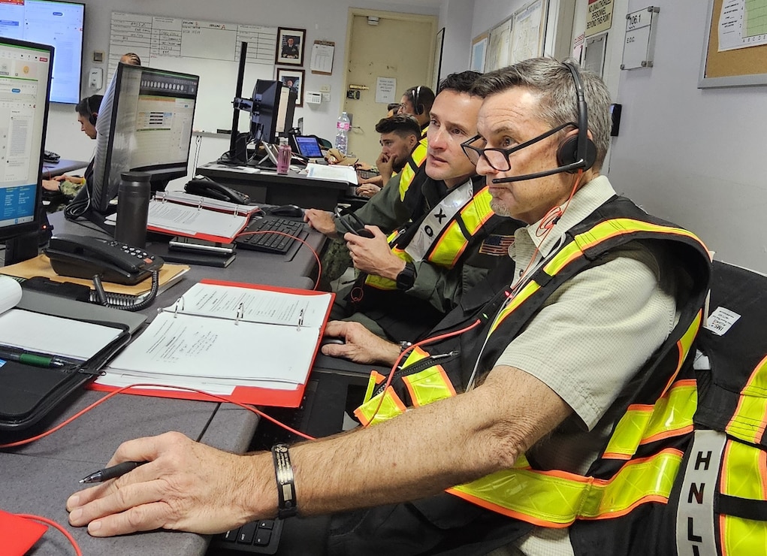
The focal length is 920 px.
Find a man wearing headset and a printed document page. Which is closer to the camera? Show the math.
Man wearing headset: pixel (500, 380), depth ≈ 106.8 cm
Printed document page: pixel (219, 350), depth ≈ 122.7 cm
Compare the depths: 106.8 < 122.7
Closer to the camera: man wearing headset
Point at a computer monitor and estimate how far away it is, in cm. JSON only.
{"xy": [142, 130], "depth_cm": 190.7}
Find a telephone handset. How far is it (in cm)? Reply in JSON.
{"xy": [101, 258], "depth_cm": 143.9}
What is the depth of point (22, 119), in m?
1.33
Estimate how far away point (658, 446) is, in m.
1.09
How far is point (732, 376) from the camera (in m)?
1.05
